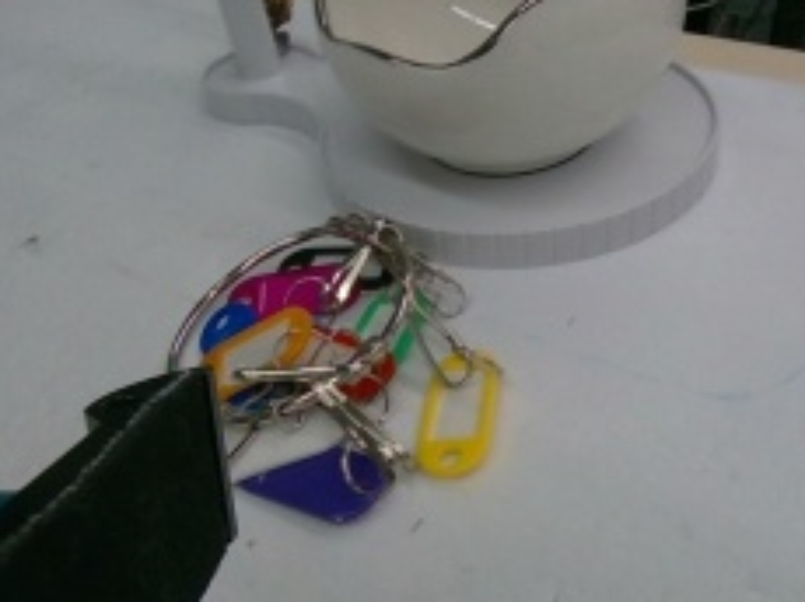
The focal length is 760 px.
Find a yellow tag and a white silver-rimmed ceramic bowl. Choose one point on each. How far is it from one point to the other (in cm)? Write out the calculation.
Yellow tag: pixel (449, 456), depth ≈ 21.7 cm
White silver-rimmed ceramic bowl: pixel (498, 43), depth ≈ 22.8 cm
Difference in the image plane ≈ 12.3 cm
Depth difference = 22.8 - 21.7 = 1.1 cm
Distance = sqrt(difference in the image plane^2 + depth difference^2) = sqrt(12.3^2 + 1.1^2) = 12.3 cm
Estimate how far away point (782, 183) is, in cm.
30.1
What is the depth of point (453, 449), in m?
0.22
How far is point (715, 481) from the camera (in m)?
0.21
